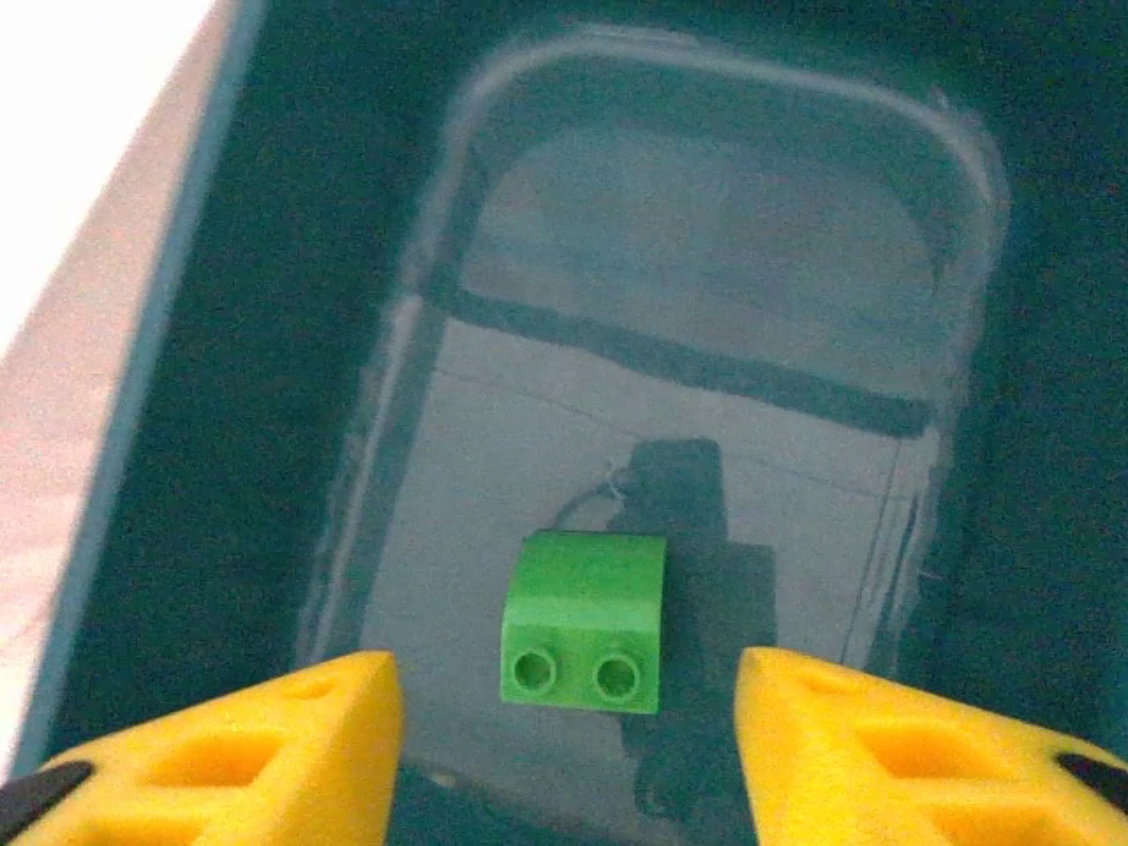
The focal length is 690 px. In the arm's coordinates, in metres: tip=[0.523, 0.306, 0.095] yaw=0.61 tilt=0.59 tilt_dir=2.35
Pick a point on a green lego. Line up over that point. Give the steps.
Green lego: pixel (586, 621)
Going straight down, the gripper lands at: (590, 633)
Offset right in the image ≈ 0.000 m
Offset up in the image ≈ 0.003 m
Image right, in the arm's axes = (cos(yaw), sin(yaw)) = (cos(0.61), sin(0.61)) = (0.820, 0.573)
Image up, in the arm's axes = (-sin(yaw), cos(yaw)) = (-0.573, 0.820)
Move = offset right × image right + offset up × image up = 0.000 × (0.820, 0.573) + 0.003 × (-0.573, 0.820) = (-0.002, 0.002) m
New position = tip + move = (0.523, 0.306) + (-0.002, 0.002) = (0.521, 0.308) m
Length of the move = √((-0.002)² + 0.002²) = 0.003 m
Lined up before the move (within 0.02 m)? 0.003 < 0.02, so yes
